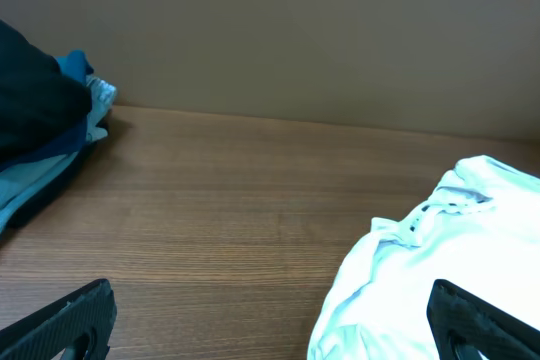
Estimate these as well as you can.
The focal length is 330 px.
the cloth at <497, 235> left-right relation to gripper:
right
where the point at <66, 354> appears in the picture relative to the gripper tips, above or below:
below
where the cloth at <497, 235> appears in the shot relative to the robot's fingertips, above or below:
above
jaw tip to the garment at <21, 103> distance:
33.5 centimetres
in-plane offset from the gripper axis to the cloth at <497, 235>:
right: 28.1 centimetres, then down: 16.9 centimetres
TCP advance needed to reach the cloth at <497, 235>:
26.6 centimetres
